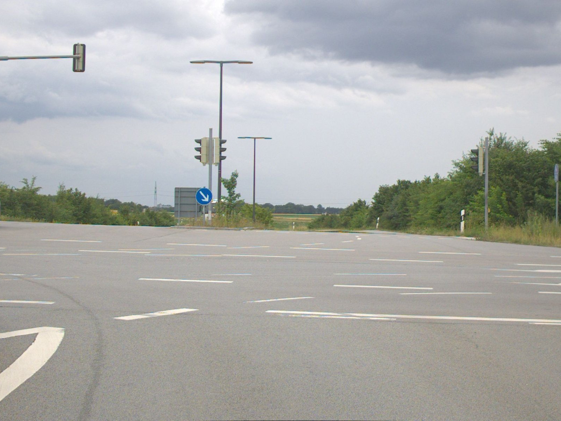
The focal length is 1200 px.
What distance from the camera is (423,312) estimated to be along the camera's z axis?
14589 millimetres

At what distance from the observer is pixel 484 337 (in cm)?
1236

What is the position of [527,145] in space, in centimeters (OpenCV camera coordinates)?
(1037, -270, 5042)

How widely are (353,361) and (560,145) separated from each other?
40733 millimetres

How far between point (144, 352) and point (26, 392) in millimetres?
2193

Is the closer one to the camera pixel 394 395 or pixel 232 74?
pixel 394 395

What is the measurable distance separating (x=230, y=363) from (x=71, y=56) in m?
35.2

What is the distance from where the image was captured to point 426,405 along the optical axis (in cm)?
862

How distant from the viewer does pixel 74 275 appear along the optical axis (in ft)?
60.2

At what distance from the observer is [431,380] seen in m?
9.73

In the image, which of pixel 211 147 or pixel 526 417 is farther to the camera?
pixel 211 147

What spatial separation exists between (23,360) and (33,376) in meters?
0.79

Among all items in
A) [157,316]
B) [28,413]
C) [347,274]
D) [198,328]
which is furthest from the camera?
[347,274]

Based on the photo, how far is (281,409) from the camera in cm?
832

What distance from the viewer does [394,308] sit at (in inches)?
596

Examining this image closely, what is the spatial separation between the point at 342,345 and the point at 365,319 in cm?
218

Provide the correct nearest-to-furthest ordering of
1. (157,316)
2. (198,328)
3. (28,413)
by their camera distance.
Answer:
(28,413) → (198,328) → (157,316)

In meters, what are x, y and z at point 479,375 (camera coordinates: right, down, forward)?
(1.65, 1.36, 9.94)

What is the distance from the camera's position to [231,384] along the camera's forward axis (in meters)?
9.20

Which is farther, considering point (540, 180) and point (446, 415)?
point (540, 180)

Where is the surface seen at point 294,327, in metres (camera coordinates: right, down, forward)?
(0.15, 1.25, 12.87)

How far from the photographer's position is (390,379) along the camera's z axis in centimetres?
978

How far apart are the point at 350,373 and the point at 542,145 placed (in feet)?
139
